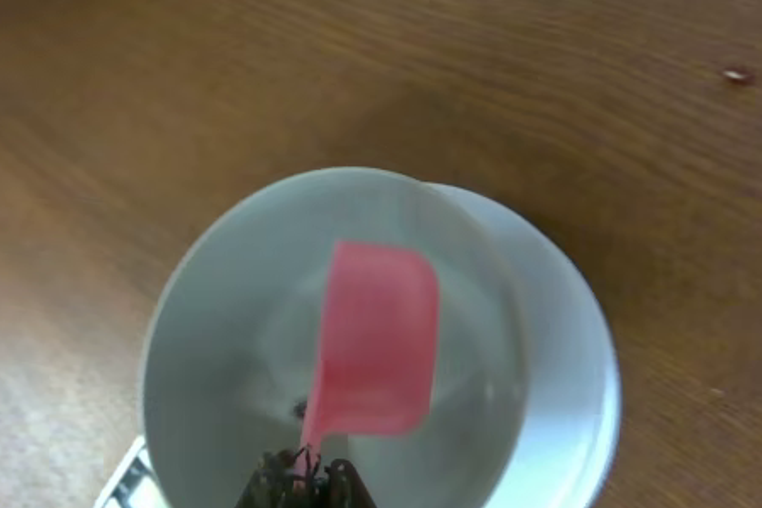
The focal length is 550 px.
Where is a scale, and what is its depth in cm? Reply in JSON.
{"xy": [560, 462], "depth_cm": 16.3}
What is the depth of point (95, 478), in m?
0.285
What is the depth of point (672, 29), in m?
0.228
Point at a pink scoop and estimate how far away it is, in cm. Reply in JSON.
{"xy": [379, 318], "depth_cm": 11.8}
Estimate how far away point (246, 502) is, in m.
0.075
